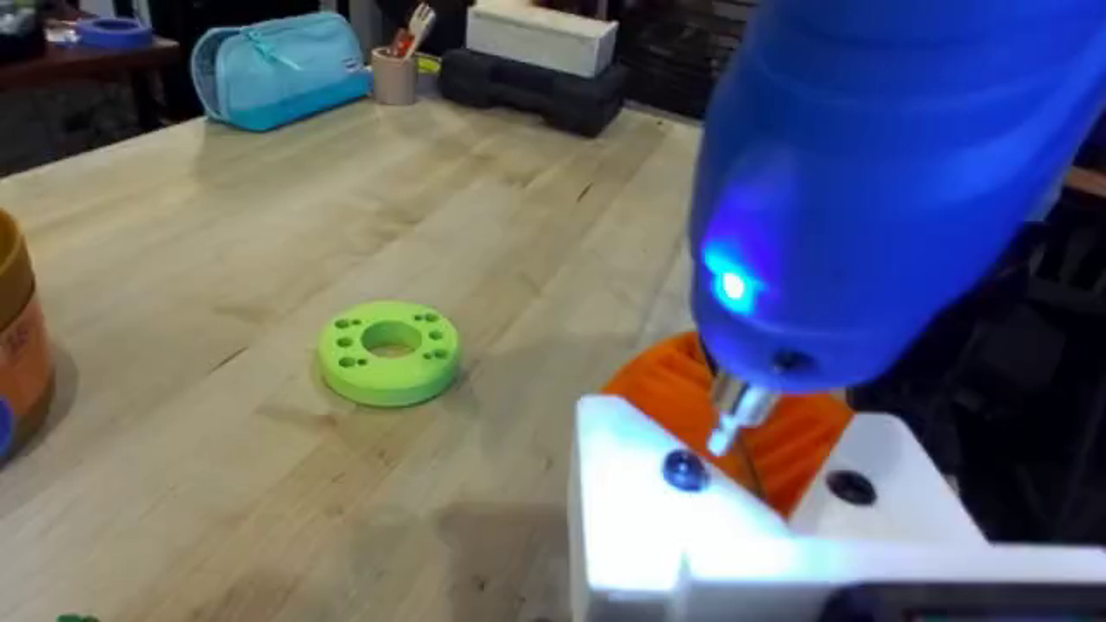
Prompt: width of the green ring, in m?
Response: 0.087 meters

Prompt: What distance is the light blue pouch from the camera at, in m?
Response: 0.694 meters

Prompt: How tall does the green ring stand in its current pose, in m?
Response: 0.022 meters

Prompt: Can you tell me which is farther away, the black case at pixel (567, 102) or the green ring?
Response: The black case

